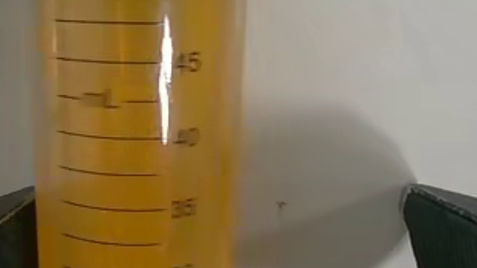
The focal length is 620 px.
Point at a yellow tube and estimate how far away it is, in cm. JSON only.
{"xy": [137, 42], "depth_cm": 7.3}
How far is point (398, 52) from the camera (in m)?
0.096
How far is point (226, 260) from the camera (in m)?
0.094
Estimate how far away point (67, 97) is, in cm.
7.6
